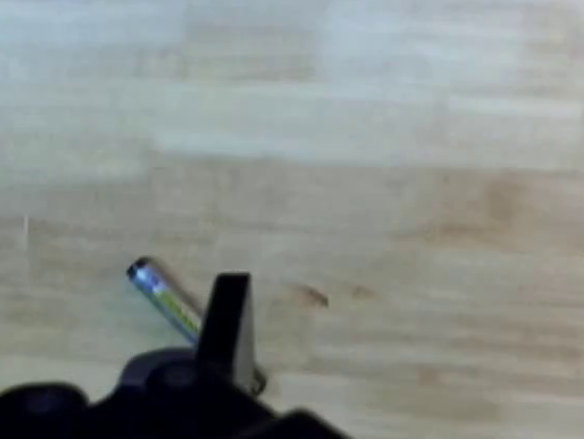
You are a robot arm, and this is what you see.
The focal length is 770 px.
> Camera distance of pixel (339, 234) (metres)? Leave out the unit.
0.521
> How far back from the lens is pixel (100, 26) (metres)? Leave out the unit.
0.521
> How far is pixel (417, 351) from where the picture was taken (metres)? Leave out the unit.
0.530
> Is pixel (122, 134) more than 0.8 meters from where the picture was taken? Yes or no?
No.
> Measure pixel (432, 57) to pixel (396, 382), straight line. (in metres) Leave out the unit.
0.225
> How far from the camera would you say pixel (396, 382) is (metres)? Leave out the unit.
0.539
